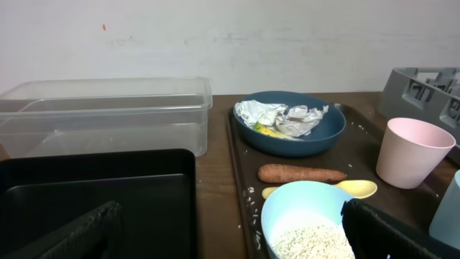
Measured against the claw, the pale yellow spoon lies right.
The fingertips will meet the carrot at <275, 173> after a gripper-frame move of 2 inches right, 5 inches down and 8 inches forward.
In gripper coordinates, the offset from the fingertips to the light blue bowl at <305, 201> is 3 inches right, 5 inches down and 6 inches forward.
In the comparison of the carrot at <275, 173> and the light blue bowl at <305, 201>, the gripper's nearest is the light blue bowl.
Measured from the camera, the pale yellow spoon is 13 inches away.
